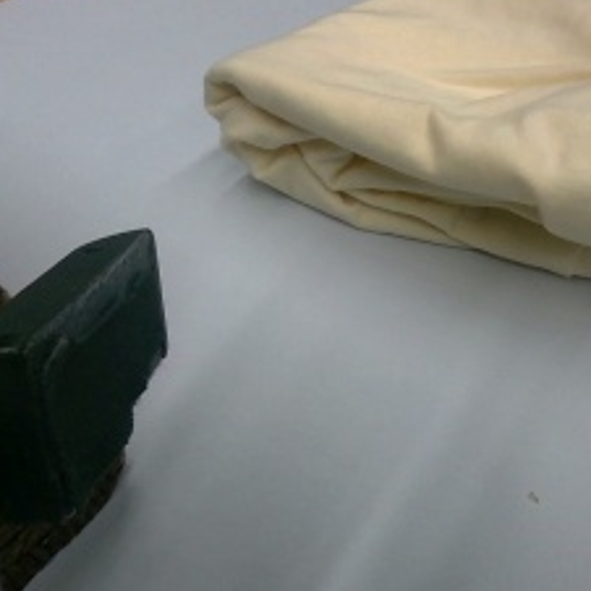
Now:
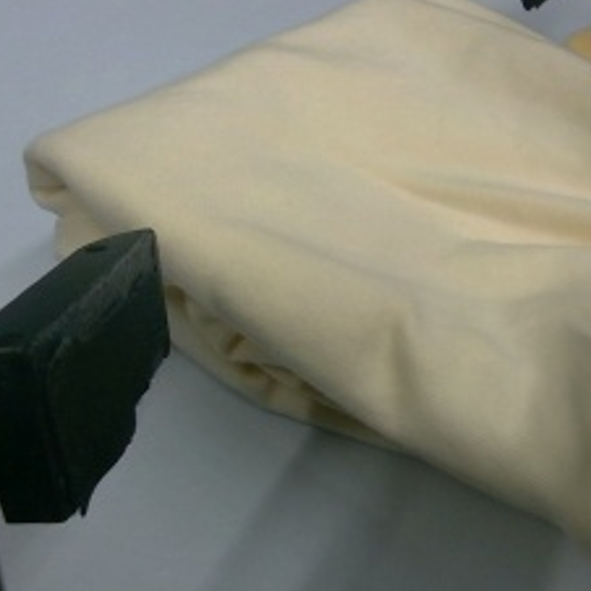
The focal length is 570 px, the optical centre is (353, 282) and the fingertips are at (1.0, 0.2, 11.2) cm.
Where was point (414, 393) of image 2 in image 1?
[445, 147]
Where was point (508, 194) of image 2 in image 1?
[504, 69]
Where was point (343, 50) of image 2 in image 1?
[393, 9]
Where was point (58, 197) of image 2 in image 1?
[224, 104]
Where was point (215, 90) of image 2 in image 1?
[315, 33]
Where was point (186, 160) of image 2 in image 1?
[303, 63]
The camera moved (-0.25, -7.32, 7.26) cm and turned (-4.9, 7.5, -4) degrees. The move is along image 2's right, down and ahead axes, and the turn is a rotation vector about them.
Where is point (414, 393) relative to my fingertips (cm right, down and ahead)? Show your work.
Match in image 1: (445, 147)
Lens distortion: small
Corrected for the turn = (445, 147) rotated by (4.9, -7.5, 4) degrees = (382, 101)
Disparity in y = 101 - 393 = -292 px
Pixels from centre = 101 - 282 = -181 px
Depth = (focal length · move down - pixels from centre · move ahead) / disparity = (570 · (-7.32) - (-181) · 7.26) / (-292) = (-4172.4 - (-1314.06)) / (-292) = -2858.34 / (-292) = 9.8 cm
Right of the camera = (x - centre x) · depth / focal length = (414 - 353) · 9.8 / 570 = 1.0 cm
Down from the camera = (y - centre y) · depth / focal length = (393 - 282) · 9.8 / 570 = 1.9 cm
From the fingertips = (right, down, depth) - fingertips = (1.0, 1.9, 9.8) - (1.0, 0.2, 11.2) = (0.0, 1.7, -1.4) cm
Between the fingers? maybe
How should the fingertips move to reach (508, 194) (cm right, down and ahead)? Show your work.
Match in image 1: (504, 69)
Lens distortion: small
Corrected for the turn = (504, 69) rotated by (4.9, -7.5, 4) degrees = (446, 27)
Disparity in y = 27 - 194 = -167 px
Pixels from centre = 27 - 282 = -255 px
Depth = (focal length · move down - pixels from centre · move ahead) / disparity = (570 · (-7.32) - (-255) · 7.26) / (-167) = (-4172.4 - (-1851.3)) / (-167) = -2321.1 / (-167) = 13.9 cm
Right of the camera = (x - centre x) · depth / focal length = (508 - 353) · 13.9 / 570 = 3.8 cm
Down from the camera = (y - centre y) · depth / focal length = (194 - 282) · 13.9 / 570 = -2.1 cm
From the fingertips = (right, down, depth) - fingertips = (3.8, -2.1, 13.9) - (1.0, 0.2, 11.2) = (2.8, -2.3, 2.7) cm
Between the fingers? no
